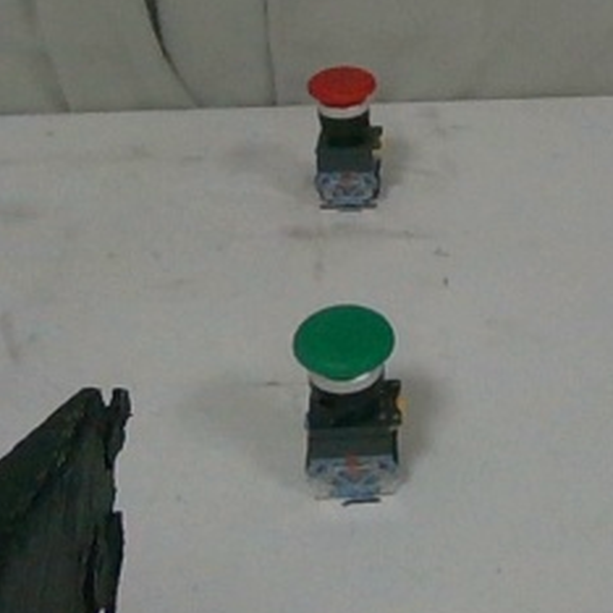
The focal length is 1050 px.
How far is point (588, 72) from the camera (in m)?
0.699
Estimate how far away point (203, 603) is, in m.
0.383
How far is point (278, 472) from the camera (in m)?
0.435
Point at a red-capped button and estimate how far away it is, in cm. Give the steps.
Pixel: (336, 87)
Endpoints: (307, 86), (375, 86)
Apparent span = 375 − 307 = 68 px
Actual span ≈ 3.7 cm
Distance = focal length × actual span ÷ apparent span = 1050 × 3.7 ÷ 68 = 57.1 cm
